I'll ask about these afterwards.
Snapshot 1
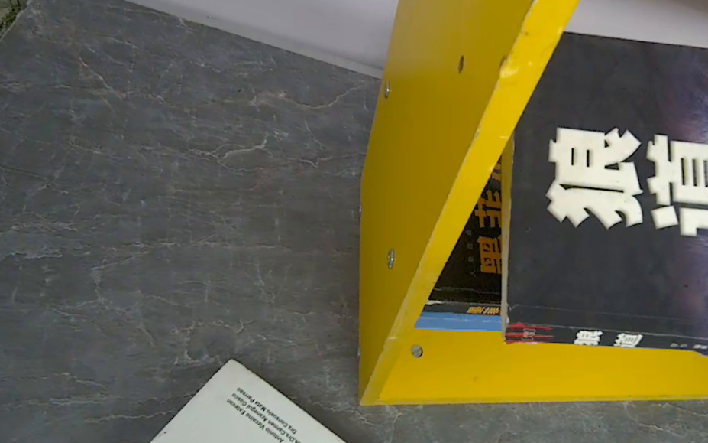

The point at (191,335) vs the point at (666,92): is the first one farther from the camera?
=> Yes.
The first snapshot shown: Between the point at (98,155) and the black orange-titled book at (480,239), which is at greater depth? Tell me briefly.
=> The more distant is the point at (98,155).
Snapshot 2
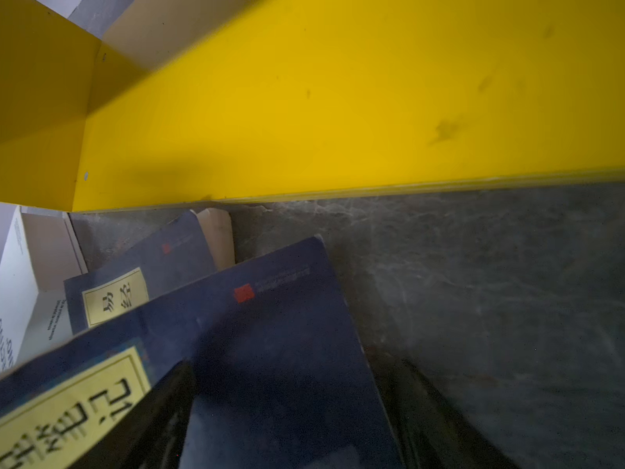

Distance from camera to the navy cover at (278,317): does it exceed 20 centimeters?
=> No.
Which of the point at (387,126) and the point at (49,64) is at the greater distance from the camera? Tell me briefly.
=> The point at (49,64) is farther.
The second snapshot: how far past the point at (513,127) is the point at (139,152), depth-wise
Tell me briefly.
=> Estimated 12.3 centimeters.
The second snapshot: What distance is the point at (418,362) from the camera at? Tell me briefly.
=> It's 9.9 centimeters away.
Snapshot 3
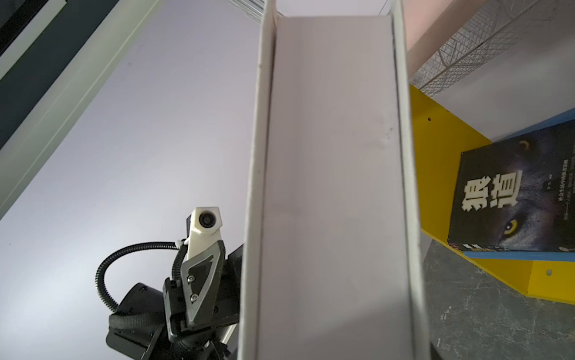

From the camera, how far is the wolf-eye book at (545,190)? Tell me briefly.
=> About 29.4 centimeters.
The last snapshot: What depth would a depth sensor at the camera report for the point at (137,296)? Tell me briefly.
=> The depth is 40.1 centimeters.
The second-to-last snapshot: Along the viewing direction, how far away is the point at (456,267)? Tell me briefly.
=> Estimated at 9.6 centimeters.
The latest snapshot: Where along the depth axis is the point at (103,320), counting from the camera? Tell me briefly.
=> Looks like 74.3 centimeters.
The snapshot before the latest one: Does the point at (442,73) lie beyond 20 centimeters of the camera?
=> No.
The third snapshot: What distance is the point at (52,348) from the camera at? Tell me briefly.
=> It's about 73.2 centimeters away.
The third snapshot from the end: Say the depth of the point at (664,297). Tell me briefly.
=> I'd estimate 20.6 centimeters.
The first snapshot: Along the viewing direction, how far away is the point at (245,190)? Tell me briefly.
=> Somewhere near 48.2 centimeters.
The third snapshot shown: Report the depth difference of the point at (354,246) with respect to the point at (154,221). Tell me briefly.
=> My estimate is -69.2 centimeters.
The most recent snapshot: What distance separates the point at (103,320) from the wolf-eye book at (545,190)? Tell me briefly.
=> About 87.2 centimeters.
